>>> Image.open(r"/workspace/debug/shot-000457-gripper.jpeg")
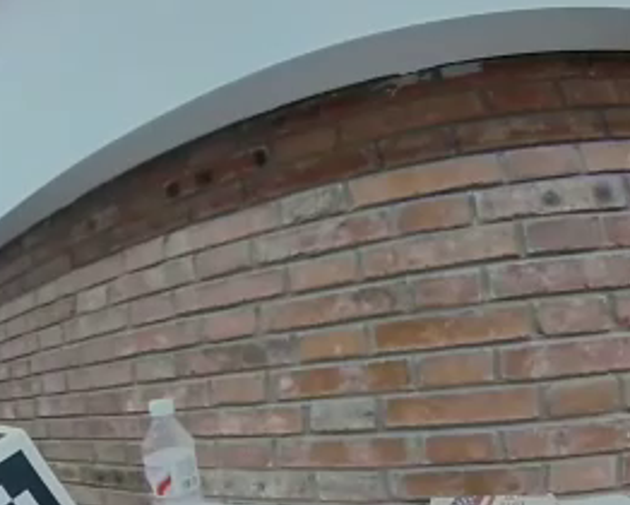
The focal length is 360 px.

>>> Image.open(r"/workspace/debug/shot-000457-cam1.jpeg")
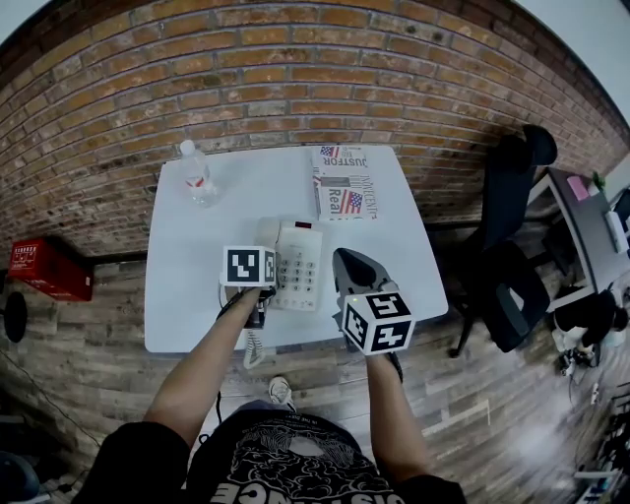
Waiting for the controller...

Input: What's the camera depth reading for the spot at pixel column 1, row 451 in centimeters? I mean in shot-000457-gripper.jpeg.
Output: By my estimate, the spot at pixel column 1, row 451 is 10.8 centimetres from the camera.
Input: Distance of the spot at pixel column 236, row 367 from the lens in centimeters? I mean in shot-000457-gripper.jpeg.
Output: The distance between the lens and the spot at pixel column 236, row 367 is 60.6 centimetres.
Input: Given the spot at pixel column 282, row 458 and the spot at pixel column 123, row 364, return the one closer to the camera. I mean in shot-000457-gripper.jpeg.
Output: When the spot at pixel column 282, row 458 and the spot at pixel column 123, row 364 are compared by distance to the camera, the closer is the spot at pixel column 282, row 458.
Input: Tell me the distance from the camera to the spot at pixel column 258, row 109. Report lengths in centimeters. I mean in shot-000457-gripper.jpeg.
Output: Measured from the camera, the spot at pixel column 258, row 109 is 64.1 centimetres away.
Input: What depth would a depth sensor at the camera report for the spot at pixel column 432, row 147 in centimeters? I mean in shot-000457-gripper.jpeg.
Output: The z-distance from the camera to the spot at pixel column 432, row 147 is 59.5 centimetres.
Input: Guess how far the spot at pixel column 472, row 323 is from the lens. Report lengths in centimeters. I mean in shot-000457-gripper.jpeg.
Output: From the lens, the spot at pixel column 472, row 323 is about 51.1 centimetres away.
